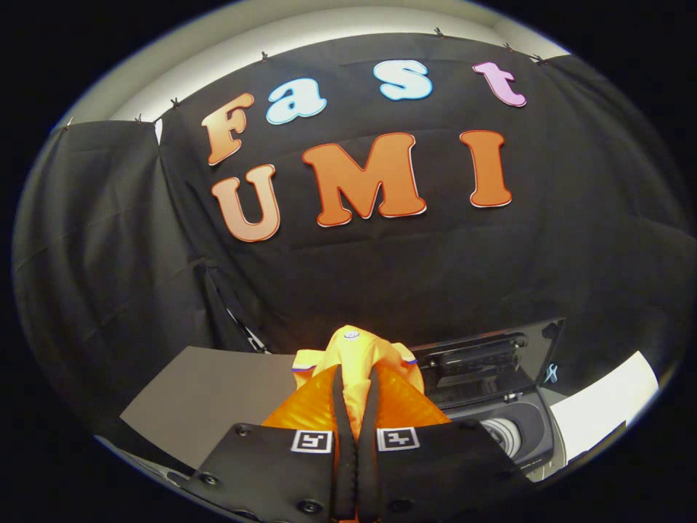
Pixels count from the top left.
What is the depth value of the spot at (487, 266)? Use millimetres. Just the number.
757
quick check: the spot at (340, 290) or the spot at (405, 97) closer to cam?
spot at (405, 97)
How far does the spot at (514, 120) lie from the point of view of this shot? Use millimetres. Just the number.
530
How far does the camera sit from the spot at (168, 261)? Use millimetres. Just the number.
837
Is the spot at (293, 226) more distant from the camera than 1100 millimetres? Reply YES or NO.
NO.
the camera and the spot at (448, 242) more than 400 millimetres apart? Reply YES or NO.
YES.
